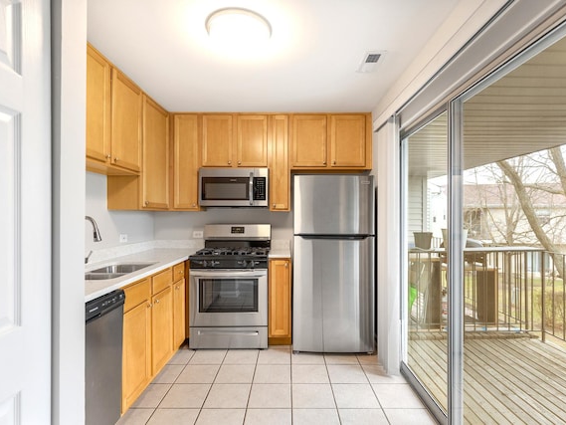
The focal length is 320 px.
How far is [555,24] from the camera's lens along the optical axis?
3.72 ft

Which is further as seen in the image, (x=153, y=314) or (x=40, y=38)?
(x=153, y=314)

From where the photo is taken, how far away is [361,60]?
2.26 meters

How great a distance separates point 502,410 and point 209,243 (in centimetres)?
296

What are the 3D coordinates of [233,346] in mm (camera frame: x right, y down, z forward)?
(-485, 1314, 3141)

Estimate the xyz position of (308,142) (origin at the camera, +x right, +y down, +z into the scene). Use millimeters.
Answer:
(282, -756, 3484)

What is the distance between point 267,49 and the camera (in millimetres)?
2096

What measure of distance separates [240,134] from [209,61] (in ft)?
4.01

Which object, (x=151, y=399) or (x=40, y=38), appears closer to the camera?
(x=40, y=38)

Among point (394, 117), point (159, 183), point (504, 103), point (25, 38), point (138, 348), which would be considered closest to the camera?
point (25, 38)

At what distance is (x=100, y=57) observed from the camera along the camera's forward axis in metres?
2.19

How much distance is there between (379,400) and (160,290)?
1.83 m

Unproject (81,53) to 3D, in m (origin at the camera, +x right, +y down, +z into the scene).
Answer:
(-0.66, -0.52, 1.05)

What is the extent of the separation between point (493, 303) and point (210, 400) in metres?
1.93

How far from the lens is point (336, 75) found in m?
2.50

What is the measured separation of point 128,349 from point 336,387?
60.4 inches

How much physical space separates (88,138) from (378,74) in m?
2.13

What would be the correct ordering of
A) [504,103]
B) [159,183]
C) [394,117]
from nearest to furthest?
[504,103] → [394,117] → [159,183]

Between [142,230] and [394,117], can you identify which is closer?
[394,117]

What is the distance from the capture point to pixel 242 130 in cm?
347

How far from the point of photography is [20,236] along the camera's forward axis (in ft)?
2.73

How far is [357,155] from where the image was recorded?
3491 millimetres

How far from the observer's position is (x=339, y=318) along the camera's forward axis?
3.09 meters
